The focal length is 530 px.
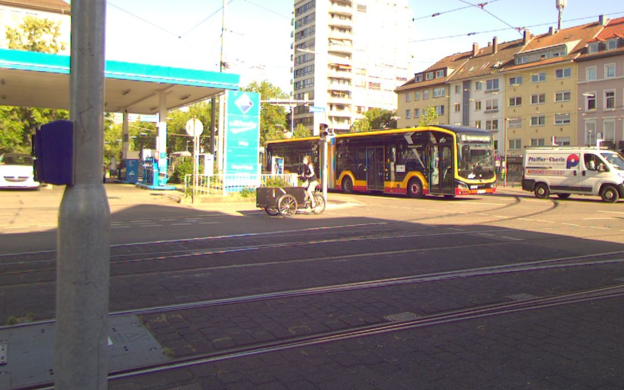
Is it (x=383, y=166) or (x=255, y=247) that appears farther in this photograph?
(x=383, y=166)

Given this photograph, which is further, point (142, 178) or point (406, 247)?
point (142, 178)

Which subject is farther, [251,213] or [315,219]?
[251,213]

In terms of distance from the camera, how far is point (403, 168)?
2472cm

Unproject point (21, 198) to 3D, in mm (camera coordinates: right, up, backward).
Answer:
(-9281, -94, -16925)

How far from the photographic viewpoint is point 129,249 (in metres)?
7.96

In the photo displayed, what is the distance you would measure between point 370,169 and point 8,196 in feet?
52.6

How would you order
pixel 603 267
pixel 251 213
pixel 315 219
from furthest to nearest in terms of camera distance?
pixel 251 213
pixel 315 219
pixel 603 267

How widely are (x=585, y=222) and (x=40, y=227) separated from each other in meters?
12.2

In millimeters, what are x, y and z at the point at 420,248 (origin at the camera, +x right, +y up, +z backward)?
(1690, -801, -8326)

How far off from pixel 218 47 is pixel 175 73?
10027mm

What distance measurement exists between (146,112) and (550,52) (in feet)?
167

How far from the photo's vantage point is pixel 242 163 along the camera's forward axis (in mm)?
19926

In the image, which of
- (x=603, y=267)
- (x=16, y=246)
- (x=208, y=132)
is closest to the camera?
(x=603, y=267)

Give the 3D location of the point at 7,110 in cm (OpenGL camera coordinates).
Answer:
(-2820, 754, -4859)

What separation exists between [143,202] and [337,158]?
14.3 meters

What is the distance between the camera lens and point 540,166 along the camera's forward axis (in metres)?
23.8

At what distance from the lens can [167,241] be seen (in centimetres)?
878

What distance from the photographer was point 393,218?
42.2ft

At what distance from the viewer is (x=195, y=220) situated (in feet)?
41.0

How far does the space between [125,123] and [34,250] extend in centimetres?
2741

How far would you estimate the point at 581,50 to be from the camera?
61.3 meters

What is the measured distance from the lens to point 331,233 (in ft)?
32.6
